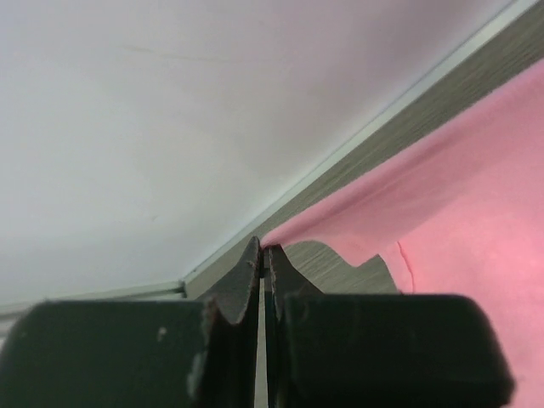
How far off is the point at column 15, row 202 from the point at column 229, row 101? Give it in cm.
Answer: around 15.9cm
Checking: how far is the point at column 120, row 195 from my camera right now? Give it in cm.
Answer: around 25.9cm
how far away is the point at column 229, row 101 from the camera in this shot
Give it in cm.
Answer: around 21.2cm
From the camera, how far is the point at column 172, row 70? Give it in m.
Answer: around 0.178m
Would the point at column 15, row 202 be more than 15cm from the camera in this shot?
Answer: yes
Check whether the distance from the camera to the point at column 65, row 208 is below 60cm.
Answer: yes
